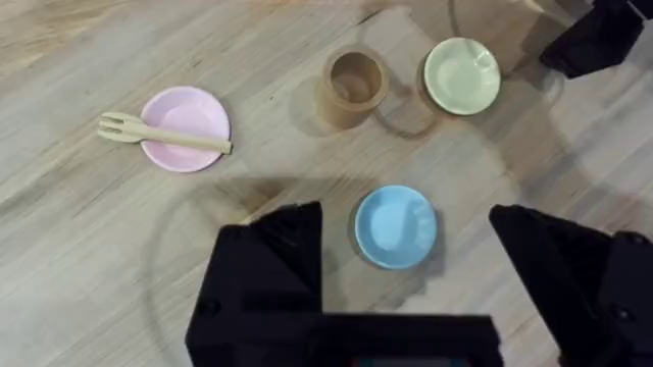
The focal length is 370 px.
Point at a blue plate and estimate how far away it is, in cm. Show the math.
Position in the image: (397, 224)
Opposite edges: (394, 185), (394, 269)
Size in the image = 269 − 185 = 84 px
Physical size ≈ 7.9 cm
Distance from the camera = focal length × physical size / size in the image = 370 × 7.9 / 84 = 34.8 cm
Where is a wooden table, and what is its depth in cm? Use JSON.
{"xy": [83, 256], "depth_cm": 32.6}
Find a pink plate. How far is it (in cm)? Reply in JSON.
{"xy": [185, 126], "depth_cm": 34.2}
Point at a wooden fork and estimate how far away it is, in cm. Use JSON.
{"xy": [164, 135], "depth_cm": 32.7}
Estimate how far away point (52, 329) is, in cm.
31.8
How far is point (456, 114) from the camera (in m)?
0.380
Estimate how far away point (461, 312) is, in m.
0.363
